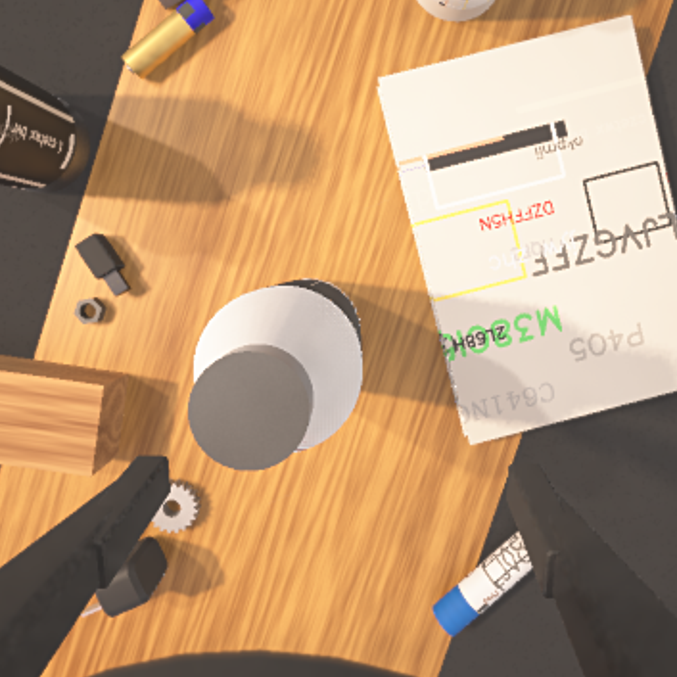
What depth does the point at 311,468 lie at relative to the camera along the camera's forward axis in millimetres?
325

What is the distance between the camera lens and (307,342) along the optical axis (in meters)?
0.17

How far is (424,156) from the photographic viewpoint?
0.931ft

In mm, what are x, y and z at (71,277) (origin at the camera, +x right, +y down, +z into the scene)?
(-142, -34, 315)

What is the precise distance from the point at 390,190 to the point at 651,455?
0.686 feet

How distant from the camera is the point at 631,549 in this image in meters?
0.33

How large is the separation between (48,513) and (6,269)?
0.442 feet

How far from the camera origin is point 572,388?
0.974ft

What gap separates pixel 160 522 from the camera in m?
0.32

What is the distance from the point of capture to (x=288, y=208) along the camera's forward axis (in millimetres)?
306

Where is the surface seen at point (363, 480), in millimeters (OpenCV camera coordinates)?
(15, 78, 324)

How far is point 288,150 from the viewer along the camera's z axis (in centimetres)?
30.2
